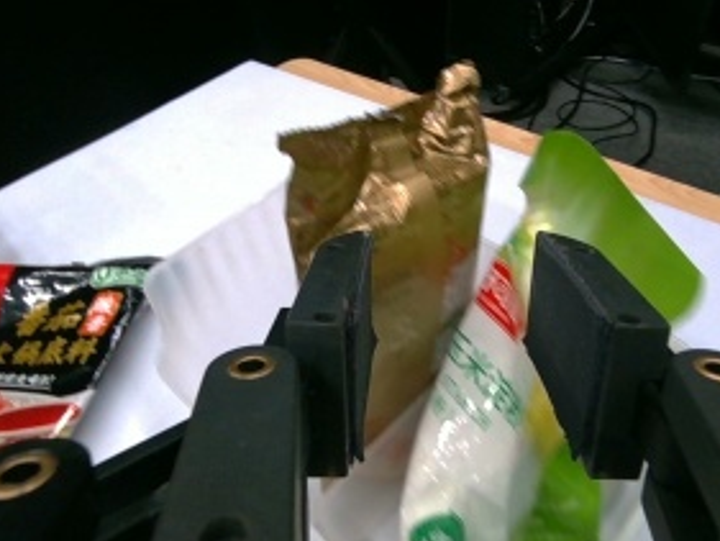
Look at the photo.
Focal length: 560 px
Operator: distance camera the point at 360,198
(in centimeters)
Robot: Looking through the camera, the point at 360,198 is about 17.1 centimeters away.
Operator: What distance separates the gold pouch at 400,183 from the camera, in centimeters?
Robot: The distance from the camera to the gold pouch at 400,183 is 17.6 centimeters.
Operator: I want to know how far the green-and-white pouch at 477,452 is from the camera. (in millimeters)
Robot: From where the picture was taken, the green-and-white pouch at 477,452 is about 192 millimeters away.
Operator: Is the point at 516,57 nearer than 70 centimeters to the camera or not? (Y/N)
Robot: N.
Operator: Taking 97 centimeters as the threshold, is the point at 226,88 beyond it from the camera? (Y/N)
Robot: N.
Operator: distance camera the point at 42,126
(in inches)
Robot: The point at 42,126 has a depth from the camera of 41.1 inches.
